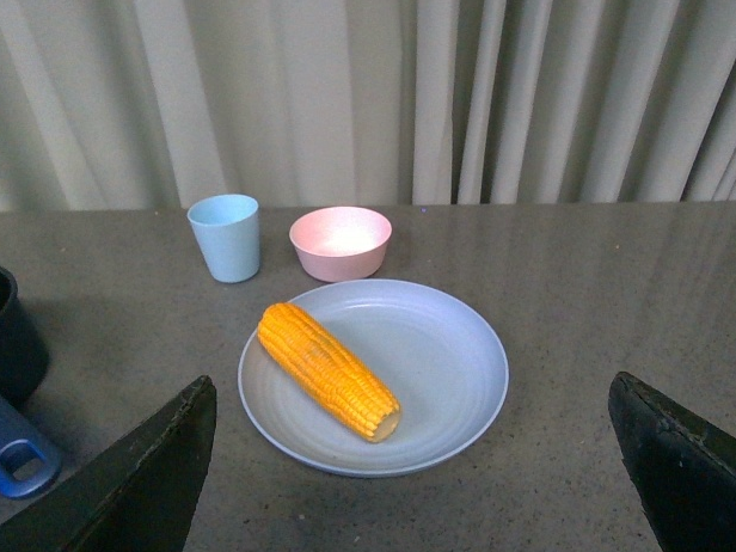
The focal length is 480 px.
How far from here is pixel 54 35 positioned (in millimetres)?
588

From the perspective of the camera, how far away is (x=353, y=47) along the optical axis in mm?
594

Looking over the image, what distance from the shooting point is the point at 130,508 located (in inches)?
2.73

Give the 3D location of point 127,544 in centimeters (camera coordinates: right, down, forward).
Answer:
(-3.5, 3.9, 6.9)

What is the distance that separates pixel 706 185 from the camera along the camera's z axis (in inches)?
27.42

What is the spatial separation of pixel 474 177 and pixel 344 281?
27.8 cm

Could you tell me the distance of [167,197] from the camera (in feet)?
2.472

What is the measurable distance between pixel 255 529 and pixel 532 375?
261mm

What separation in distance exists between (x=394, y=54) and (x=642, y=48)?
0.313 meters

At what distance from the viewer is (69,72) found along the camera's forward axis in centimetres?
61.4

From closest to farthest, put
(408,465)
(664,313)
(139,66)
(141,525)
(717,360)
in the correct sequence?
(141,525) → (408,465) → (717,360) → (664,313) → (139,66)

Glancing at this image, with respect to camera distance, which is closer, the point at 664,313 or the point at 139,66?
the point at 664,313

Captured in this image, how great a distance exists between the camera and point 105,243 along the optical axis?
2.124 ft

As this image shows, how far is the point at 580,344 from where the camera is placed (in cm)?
46.0

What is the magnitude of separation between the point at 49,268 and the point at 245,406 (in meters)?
0.396

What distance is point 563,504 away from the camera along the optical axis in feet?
1.052

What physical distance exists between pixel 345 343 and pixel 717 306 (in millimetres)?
405

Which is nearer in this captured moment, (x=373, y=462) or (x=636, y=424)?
(x=636, y=424)

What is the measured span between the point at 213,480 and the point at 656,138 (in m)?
0.719

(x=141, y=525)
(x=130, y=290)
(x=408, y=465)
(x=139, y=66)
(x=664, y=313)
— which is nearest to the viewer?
(x=141, y=525)

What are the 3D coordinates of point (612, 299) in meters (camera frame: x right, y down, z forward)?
(0.271, 0.026, 0.522)

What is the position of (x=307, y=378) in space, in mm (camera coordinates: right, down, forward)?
(-48, 81, 377)

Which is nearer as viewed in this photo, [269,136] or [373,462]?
[373,462]
